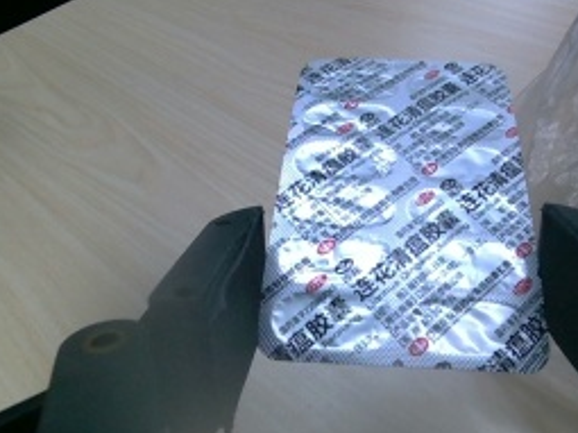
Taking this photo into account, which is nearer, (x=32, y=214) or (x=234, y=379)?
(x=234, y=379)

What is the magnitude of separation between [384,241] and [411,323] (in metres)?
0.02

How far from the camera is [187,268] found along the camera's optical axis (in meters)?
0.08

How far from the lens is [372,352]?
8.4cm

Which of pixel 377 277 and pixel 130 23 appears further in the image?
pixel 130 23

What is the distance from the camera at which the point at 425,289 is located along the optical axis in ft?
0.29

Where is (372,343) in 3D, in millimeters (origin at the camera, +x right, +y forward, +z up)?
(15, 85, -22)

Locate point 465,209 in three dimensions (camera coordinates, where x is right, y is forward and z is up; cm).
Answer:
(3.5, 9.4, 0.1)

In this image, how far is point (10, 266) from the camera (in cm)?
31.2

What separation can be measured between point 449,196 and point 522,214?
1.5cm

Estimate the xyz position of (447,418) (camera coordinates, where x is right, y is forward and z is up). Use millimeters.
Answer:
(68, 204, -86)

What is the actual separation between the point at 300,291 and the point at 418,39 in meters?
0.35

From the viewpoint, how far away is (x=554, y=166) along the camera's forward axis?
0.520 feet

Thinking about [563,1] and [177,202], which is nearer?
[177,202]

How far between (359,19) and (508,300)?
386 mm

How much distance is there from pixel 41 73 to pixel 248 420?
1.193ft

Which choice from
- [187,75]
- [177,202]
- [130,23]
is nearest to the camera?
[177,202]

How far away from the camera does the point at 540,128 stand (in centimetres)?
16.9

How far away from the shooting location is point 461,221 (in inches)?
3.67

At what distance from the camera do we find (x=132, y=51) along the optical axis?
44.8 centimetres

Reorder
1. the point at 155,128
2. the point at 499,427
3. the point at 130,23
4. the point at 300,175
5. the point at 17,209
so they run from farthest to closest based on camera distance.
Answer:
1. the point at 130,23
2. the point at 155,128
3. the point at 17,209
4. the point at 499,427
5. the point at 300,175

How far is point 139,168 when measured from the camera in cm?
34.6

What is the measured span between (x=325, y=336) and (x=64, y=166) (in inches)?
12.70
